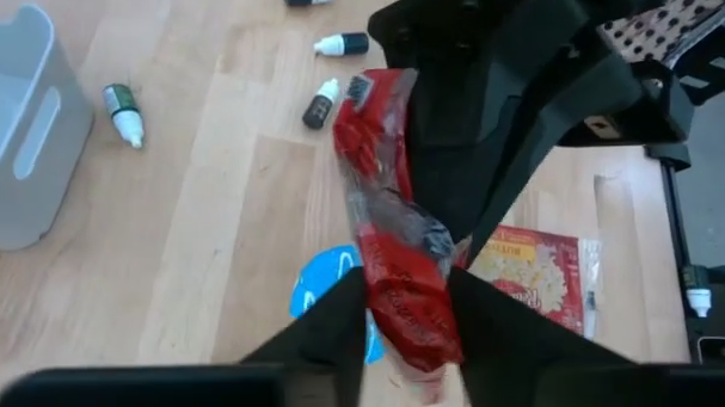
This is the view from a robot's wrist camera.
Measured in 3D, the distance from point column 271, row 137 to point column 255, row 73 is 6 centimeters.
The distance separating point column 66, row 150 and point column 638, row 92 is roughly 32 centimeters.
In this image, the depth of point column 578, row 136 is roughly 18 centimeters.
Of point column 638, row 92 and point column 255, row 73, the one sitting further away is point column 255, row 73.
